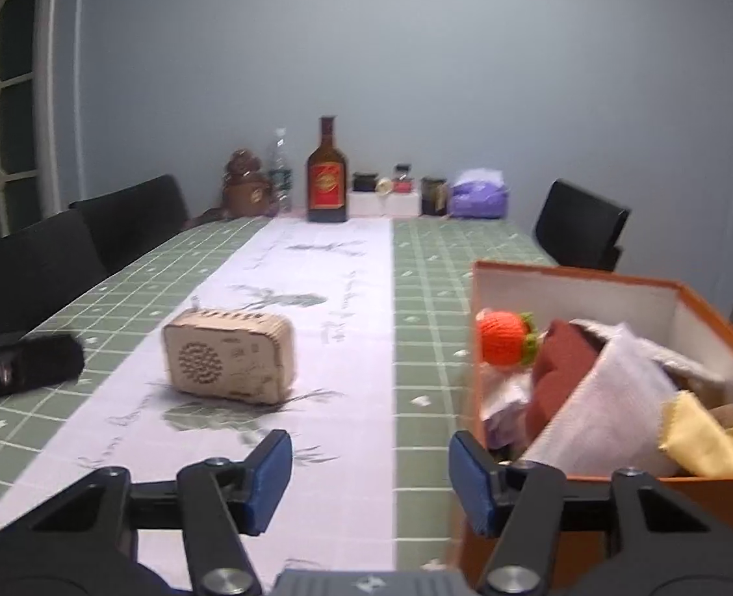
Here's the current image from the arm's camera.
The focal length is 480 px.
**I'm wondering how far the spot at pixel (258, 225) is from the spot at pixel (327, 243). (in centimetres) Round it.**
roughly 24 centimetres

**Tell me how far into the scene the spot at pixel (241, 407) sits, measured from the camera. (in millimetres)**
Somewhere near 419 millimetres.

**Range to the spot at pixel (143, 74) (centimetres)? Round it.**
I'd estimate 120 centimetres.

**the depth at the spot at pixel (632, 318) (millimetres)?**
That's 427 millimetres.

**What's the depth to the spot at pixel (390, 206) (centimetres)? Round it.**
Around 122 centimetres.

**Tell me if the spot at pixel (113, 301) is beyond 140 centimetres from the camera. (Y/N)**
N

